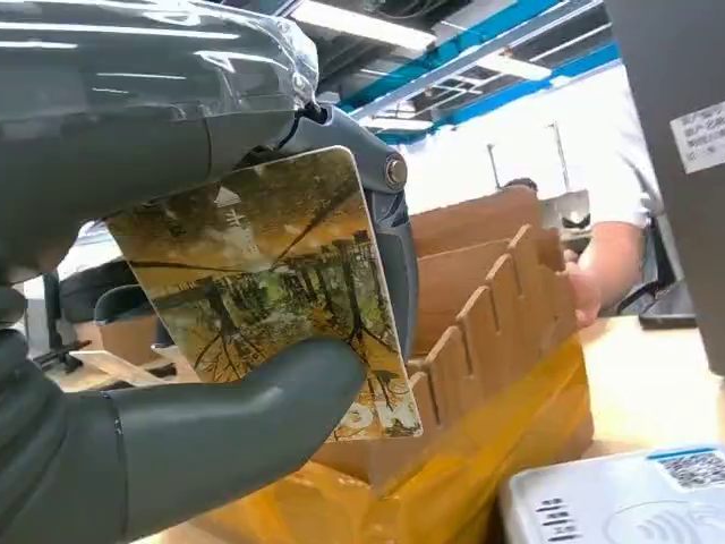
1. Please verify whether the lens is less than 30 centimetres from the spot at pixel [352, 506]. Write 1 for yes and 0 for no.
1
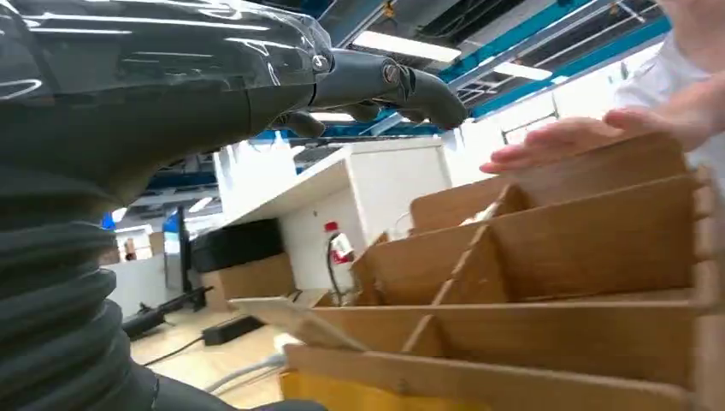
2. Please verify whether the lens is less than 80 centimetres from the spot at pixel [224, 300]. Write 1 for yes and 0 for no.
0
